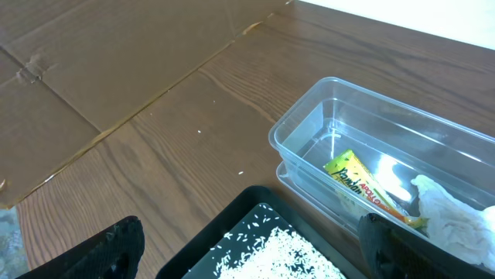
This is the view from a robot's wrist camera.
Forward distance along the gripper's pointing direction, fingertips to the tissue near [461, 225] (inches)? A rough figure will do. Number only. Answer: 5
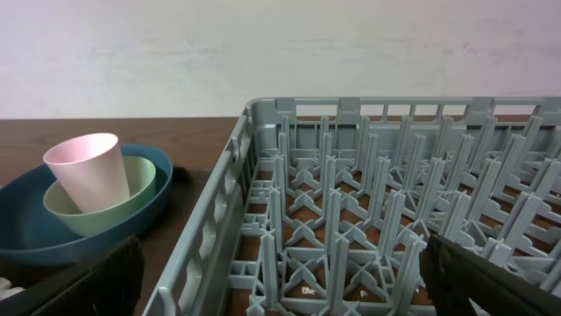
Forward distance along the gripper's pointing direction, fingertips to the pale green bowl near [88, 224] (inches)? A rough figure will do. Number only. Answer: 6
